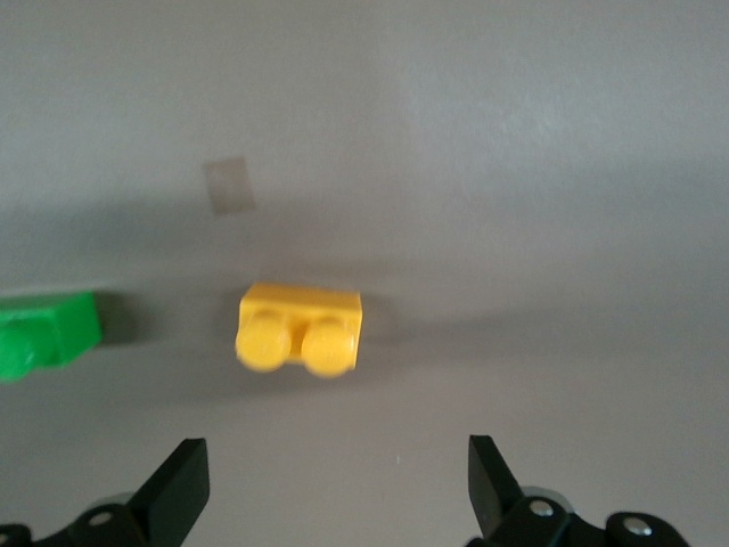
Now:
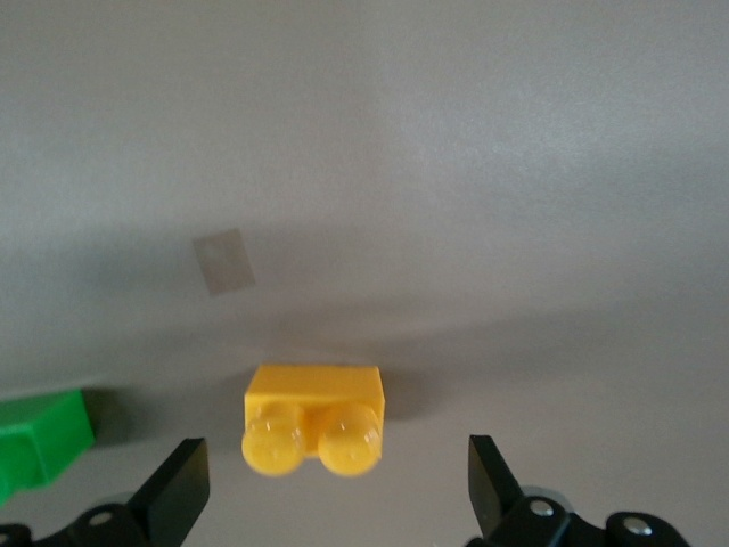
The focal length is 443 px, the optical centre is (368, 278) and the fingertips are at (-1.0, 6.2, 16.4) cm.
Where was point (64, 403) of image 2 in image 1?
[78, 300]
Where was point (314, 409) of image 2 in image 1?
[301, 317]
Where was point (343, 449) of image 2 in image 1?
[323, 351]
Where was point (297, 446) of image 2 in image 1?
[284, 345]
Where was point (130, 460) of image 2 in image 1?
[132, 361]
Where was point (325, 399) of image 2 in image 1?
[311, 310]
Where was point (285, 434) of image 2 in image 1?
[273, 335]
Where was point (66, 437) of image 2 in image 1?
[79, 328]
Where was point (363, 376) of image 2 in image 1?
[346, 297]
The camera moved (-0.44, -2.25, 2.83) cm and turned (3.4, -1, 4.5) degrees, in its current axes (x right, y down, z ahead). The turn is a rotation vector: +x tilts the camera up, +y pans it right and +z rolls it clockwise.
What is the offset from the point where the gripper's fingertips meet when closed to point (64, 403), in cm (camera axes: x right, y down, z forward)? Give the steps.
In image 1: (78, 300)
Lens distortion: small
Without the rotation = (78, 300) rotated by (-3.4, 1, -4.5) degrees = (91, 348)
Disparity in y = 348 - 403 = -55 px
Pixels from centre = 348 - 278 = 70 px
Depth = (focal length * move down - pixels from centre * move ahead) / disparity = (443 * (-2.25) - 70 * 2.83) / (-55) = (-996.75 - 198.1) / (-55) = -1194.85 / (-55) = 21.7 cm
Right of the camera ~ -15.0 cm
Down from the camera ~ 6.3 cm
From the fingertips = (right, down, depth) - fingertips = (-15.0, 6.3, 21.7) - (-1.0, 6.2, 16.4) = (-14.0, 0.1, 5.3) cm
Between the fingers? no
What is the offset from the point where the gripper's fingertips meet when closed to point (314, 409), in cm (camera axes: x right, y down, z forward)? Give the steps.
In image 1: (301, 317)
Lens distortion: small
Without the rotation = (301, 317) rotated by (-3.4, 1, -4.5) degrees = (313, 348)
Disparity in y = 348 - 409 = -61 px
Pixels from centre = 348 - 278 = 70 px
Depth = (focal length * move down - pixels from centre * move ahead) / disparity = (443 * (-2.25) - 70 * 2.83) / (-61) = (-996.75 - 198.1) / (-61) = -1194.85 / (-61) = 19.6 cm
Right of the camera = (x - centre x) * depth / focal length = (314 - 368) * 19.6 / 443 = -2.4 cm
Down from the camera = (y - centre y) * depth / focal length = (409 - 278) * 19.6 / 443 = 5.8 cm
From the fingertips = (right, down, depth) - fingertips = (-2.4, 5.8, 19.6) - (-1.0, 6.2, 16.4) = (-1.4, -0.4, 3.2) cm
Between the fingers? no
